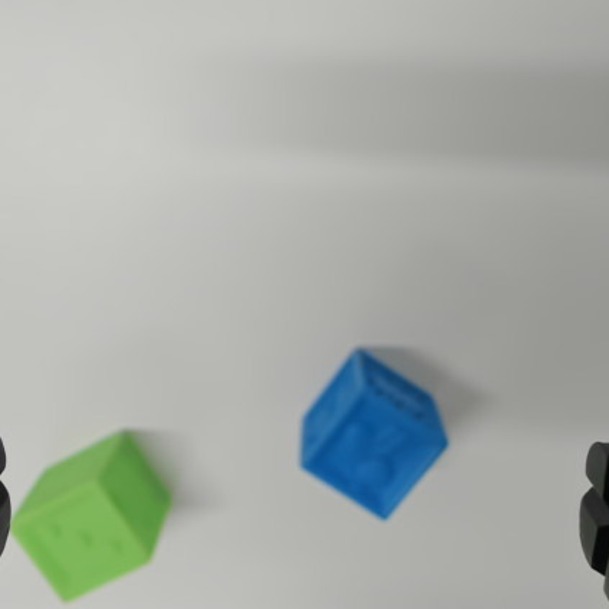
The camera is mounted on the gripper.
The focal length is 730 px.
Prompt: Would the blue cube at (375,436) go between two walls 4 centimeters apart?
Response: no

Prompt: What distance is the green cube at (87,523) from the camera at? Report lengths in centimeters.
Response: Maybe 36.9 centimeters.

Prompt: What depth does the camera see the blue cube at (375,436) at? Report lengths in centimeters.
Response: 36.2 centimeters from the camera.

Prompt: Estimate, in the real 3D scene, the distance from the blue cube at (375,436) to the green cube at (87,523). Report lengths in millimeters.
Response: 151 millimeters

